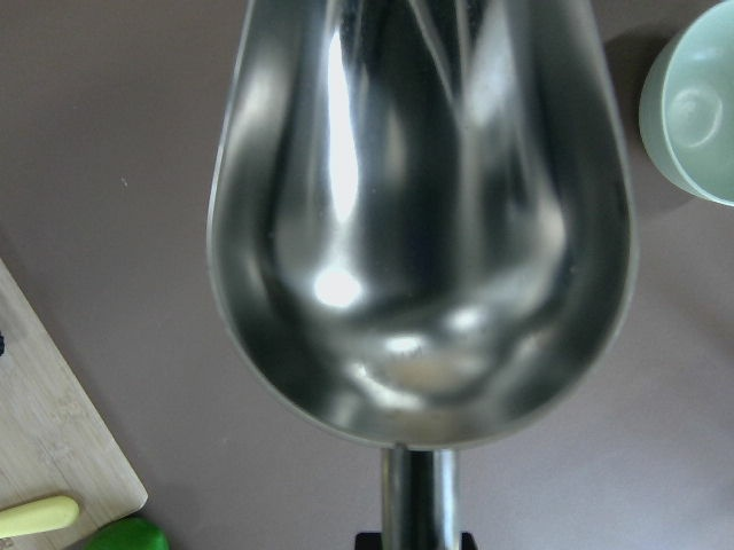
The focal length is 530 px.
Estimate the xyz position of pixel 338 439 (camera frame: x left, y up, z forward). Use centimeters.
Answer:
(2.2, -12.2, 38.9)

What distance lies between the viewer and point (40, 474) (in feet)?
1.128

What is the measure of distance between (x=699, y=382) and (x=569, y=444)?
4.73 inches

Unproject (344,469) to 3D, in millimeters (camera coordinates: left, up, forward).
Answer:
(18, -145, 393)

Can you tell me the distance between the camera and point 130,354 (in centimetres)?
35.9

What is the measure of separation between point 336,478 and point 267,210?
1.030 ft

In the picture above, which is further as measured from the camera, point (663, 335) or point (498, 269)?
point (663, 335)

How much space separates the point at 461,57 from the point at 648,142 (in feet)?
0.951

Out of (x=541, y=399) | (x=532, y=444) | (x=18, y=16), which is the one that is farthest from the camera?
(x=532, y=444)

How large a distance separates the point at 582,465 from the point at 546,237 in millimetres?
358

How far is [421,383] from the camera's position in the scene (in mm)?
118

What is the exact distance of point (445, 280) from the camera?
13.0 cm

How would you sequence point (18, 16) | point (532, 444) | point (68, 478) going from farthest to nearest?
point (532, 444), point (68, 478), point (18, 16)

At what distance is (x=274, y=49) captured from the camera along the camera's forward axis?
0.133 metres

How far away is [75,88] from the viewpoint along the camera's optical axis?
0.332 m

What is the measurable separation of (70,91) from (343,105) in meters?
0.277

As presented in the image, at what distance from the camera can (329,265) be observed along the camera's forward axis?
0.128 metres

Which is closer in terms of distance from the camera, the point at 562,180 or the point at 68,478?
the point at 562,180

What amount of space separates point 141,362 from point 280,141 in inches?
11.06

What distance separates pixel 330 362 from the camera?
120mm

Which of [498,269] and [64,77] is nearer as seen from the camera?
[498,269]

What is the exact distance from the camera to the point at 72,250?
1.130 ft

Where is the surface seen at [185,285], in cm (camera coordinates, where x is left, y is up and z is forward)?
(12.4, -0.9, 35.8)
